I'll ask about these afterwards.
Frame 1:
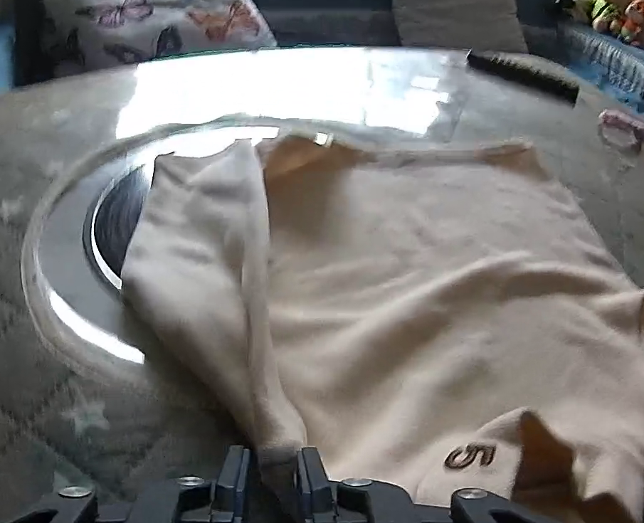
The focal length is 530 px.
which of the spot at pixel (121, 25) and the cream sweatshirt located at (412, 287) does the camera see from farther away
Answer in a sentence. Of the spot at pixel (121, 25) and the cream sweatshirt located at (412, 287), the one sitting further away is the spot at pixel (121, 25).
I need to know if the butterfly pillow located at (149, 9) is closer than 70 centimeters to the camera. No.
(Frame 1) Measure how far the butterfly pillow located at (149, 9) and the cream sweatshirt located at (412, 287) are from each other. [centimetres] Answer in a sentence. The cream sweatshirt located at (412, 287) lies at a distance from the butterfly pillow located at (149, 9) of about 143.0 centimeters.
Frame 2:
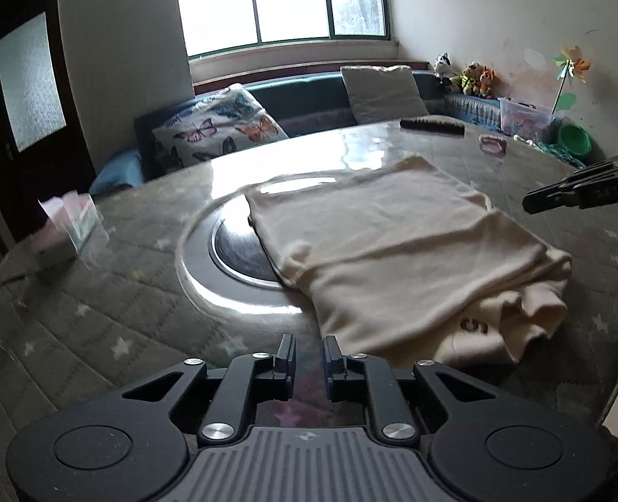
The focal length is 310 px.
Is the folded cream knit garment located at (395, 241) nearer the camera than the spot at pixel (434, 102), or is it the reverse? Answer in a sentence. Depth-wise, of the folded cream knit garment located at (395, 241) and the spot at pixel (434, 102), the nearer is the folded cream knit garment located at (395, 241).
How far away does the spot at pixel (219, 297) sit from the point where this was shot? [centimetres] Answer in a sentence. The image puts the spot at pixel (219, 297) at a depth of 27.3 centimeters.
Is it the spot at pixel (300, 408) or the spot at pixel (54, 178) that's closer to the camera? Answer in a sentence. In the comparison between the spot at pixel (300, 408) and the spot at pixel (54, 178), the closer to the camera is the spot at pixel (300, 408).
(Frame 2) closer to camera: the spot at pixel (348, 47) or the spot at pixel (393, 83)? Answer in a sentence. From the camera's viewpoint, the closer of the spot at pixel (348, 47) and the spot at pixel (393, 83) is the spot at pixel (393, 83).
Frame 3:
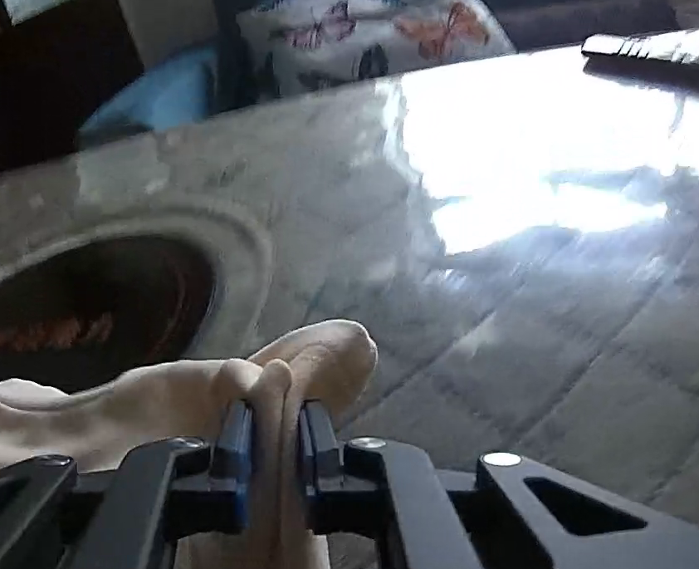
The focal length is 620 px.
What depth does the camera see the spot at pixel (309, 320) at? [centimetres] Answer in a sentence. In this image, the depth of the spot at pixel (309, 320) is roughly 28.2 centimeters.
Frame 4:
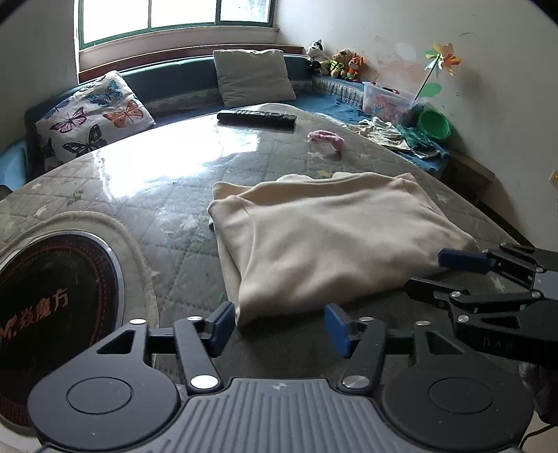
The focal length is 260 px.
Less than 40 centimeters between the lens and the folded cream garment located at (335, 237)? Yes.
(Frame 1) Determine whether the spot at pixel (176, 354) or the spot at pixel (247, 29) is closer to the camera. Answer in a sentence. Of the two, the spot at pixel (176, 354) and the spot at pixel (247, 29), the one nearest the camera is the spot at pixel (176, 354).
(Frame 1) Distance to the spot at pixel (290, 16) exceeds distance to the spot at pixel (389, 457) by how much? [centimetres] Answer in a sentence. The range offset of the spot at pixel (290, 16) beyond the spot at pixel (389, 457) is 161.1 centimeters.
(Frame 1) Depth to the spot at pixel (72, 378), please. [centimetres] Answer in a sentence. The range from the camera to the spot at pixel (72, 378) is 22.7 centimeters.
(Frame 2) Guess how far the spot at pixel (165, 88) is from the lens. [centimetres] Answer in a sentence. The depth of the spot at pixel (165, 88) is 159.1 centimeters.
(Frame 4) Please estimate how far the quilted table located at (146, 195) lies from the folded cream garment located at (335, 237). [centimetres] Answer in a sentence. A string stretched from the quilted table located at (146, 195) to the folded cream garment located at (335, 237) would measure 23.1 centimeters.
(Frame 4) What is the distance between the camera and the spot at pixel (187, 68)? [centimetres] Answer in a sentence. Measured from the camera, the spot at pixel (187, 68) is 137.5 centimeters away.
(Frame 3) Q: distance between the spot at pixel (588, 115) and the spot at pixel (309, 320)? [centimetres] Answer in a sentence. The Euclidean distance from the spot at pixel (588, 115) to the spot at pixel (309, 320) measures 25.9 centimeters.
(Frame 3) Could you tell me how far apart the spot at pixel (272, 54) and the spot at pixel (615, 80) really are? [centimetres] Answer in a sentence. The direct distance between the spot at pixel (272, 54) and the spot at pixel (615, 80) works out to 120.2 centimeters.
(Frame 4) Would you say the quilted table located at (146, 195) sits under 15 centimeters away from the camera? No.
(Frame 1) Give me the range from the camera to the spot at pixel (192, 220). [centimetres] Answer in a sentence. The z-distance from the camera to the spot at pixel (192, 220) is 30.8 centimeters.
